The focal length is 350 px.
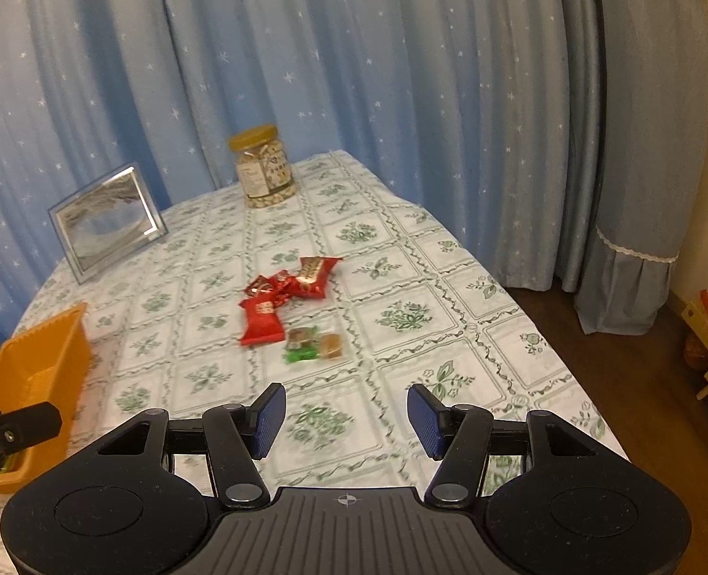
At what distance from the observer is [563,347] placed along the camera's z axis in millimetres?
1150

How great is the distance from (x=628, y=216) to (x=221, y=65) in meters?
1.260

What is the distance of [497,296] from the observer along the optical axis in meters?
0.333

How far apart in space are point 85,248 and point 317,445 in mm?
617

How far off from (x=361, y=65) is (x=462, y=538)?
0.991 m

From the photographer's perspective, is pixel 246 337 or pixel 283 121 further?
pixel 283 121

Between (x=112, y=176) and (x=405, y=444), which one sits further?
(x=112, y=176)

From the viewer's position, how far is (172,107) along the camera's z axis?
674 millimetres

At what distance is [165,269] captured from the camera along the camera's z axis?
0.520 metres

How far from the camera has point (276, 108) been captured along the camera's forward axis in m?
0.786

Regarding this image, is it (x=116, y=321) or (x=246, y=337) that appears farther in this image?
(x=116, y=321)

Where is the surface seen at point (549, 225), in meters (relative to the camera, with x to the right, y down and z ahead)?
(0.741, -0.243, 1.177)

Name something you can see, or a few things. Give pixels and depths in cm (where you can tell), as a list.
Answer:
- clear packet (315, 344)
- red packets (263, 318): 35.1 cm

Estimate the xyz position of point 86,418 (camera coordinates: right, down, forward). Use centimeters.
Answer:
(-30.9, 14.6, 29.7)

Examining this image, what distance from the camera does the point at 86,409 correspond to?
308mm

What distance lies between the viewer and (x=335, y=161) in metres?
0.763

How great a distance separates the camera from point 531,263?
1.311 meters

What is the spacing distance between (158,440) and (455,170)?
1004mm
